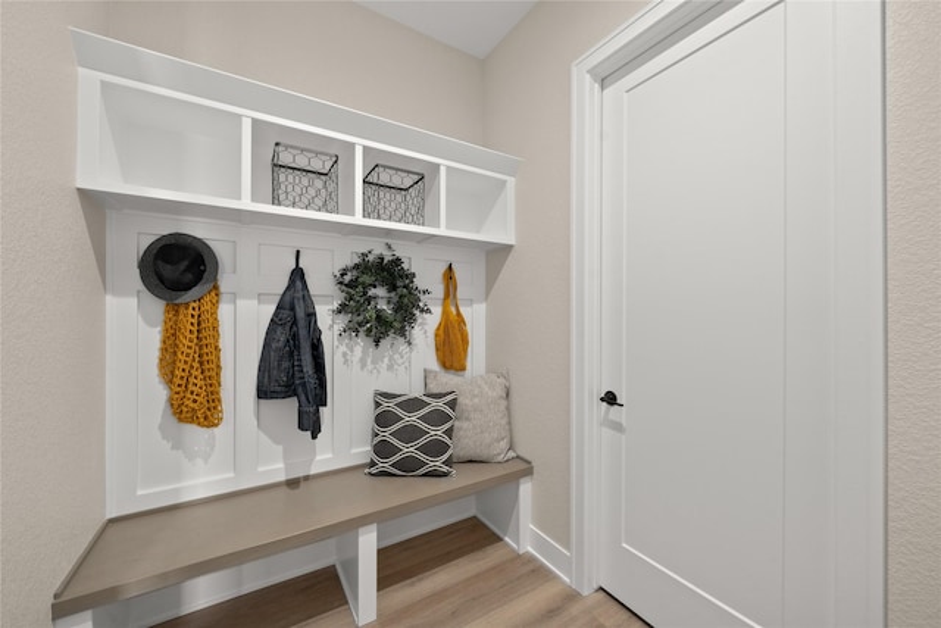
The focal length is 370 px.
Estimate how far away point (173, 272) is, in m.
1.453
